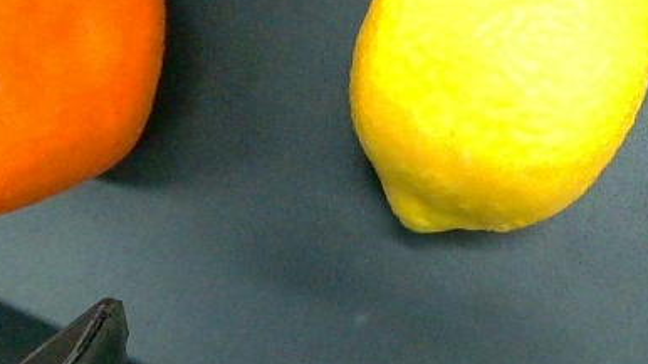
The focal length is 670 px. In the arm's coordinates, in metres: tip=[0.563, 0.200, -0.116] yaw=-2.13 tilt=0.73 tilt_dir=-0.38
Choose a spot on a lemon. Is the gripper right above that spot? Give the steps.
Lemon: pixel (507, 54)
Spot straight below the gripper: (412, 316)
Error right in the image ≈ 0.021 m
Error up in the image ≈ 0.051 m
Image right, in the arm's axes = (cos(yaw), sin(yaw)) = (cos(-2.13), sin(-2.13)) = (-0.531, -0.848)
Image up, in the arm's axes = (-sin(yaw), cos(yaw)) = (0.848, -0.531)
Move = error right * image right + error up * image up = 0.021 * (-0.531, -0.848) + 0.051 * (0.848, -0.531) = (0.032, -0.045) m
Goal = tip + move = (0.563, 0.200) + (0.032, -0.045) = (0.595, 0.155) m
Length of the move = sqrt(0.032^2 + (-0.045)^2) = 0.055 m
Lined up (within 0.02 m)? 0.055 >= 0.02, so no
